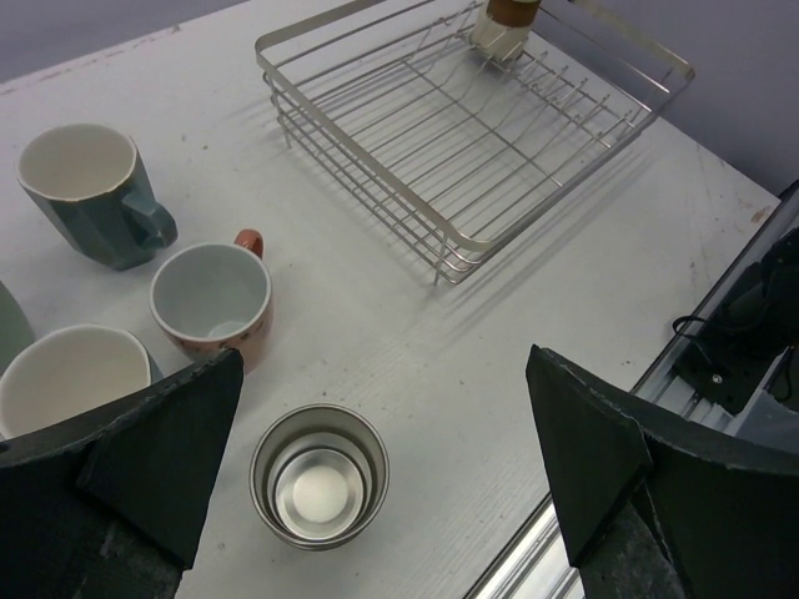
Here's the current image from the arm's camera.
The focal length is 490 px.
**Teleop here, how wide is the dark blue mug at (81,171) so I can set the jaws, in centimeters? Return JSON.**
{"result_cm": 8.3}

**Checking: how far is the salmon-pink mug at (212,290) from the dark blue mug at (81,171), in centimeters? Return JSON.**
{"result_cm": 14.0}

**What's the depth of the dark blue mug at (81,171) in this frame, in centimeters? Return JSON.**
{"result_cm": 38.4}

